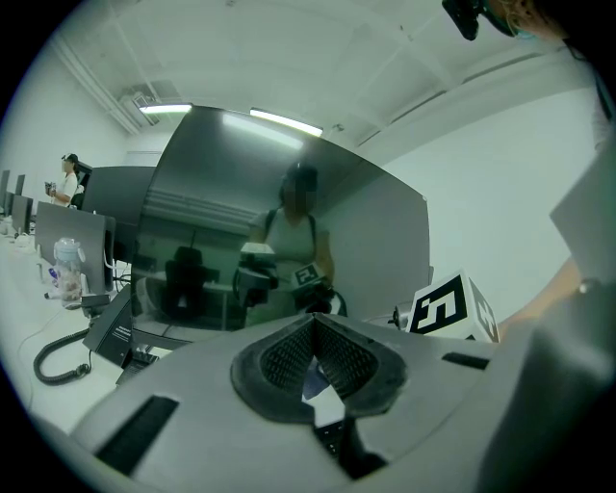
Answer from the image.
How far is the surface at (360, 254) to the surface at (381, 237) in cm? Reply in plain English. Somewhere around 6.7 cm.
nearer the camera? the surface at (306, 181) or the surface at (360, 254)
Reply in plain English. It's the surface at (306, 181).
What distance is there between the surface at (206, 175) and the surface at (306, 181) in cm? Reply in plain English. I'd say 14.2 cm.
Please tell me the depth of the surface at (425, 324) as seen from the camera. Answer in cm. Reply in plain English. Somewhere near 8.7 cm.
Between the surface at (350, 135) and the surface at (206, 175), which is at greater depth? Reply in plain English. Looks like the surface at (350, 135).
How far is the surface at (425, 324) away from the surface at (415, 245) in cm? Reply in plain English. Estimated: 29.7 cm.
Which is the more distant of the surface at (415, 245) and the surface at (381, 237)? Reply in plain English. The surface at (415, 245) is deeper.
